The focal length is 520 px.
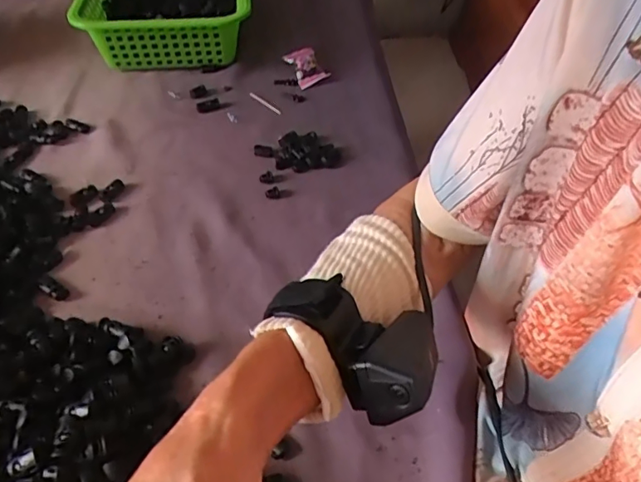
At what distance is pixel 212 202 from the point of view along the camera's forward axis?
518mm

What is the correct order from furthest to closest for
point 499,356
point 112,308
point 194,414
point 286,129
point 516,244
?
1. point 286,129
2. point 112,308
3. point 499,356
4. point 516,244
5. point 194,414

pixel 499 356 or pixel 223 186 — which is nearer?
pixel 499 356

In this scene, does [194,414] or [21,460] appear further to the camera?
[21,460]

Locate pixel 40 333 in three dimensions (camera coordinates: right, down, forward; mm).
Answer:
(-204, 68, 376)

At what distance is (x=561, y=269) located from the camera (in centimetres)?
25.3

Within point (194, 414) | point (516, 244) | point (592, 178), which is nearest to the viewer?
point (194, 414)

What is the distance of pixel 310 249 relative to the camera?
0.480m

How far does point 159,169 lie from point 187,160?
0.031 meters

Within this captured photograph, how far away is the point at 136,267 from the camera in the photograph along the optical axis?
0.464 meters

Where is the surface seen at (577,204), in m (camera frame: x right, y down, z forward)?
(0.120, -0.017, 0.241)

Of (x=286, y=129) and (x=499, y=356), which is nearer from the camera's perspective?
(x=499, y=356)

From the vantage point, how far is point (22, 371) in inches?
13.60

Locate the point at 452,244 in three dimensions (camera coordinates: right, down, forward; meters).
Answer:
(0.087, 0.002, 0.340)

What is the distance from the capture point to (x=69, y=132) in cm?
58.8

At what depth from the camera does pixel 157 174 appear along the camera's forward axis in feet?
1.805

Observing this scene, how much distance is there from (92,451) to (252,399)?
152 mm

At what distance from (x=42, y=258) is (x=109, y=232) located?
6.2 cm

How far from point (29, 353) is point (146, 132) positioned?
1.055ft

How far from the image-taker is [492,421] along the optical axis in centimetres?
35.9

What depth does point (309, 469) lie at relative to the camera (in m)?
0.345

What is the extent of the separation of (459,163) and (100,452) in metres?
0.274

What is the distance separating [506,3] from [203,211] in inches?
57.92
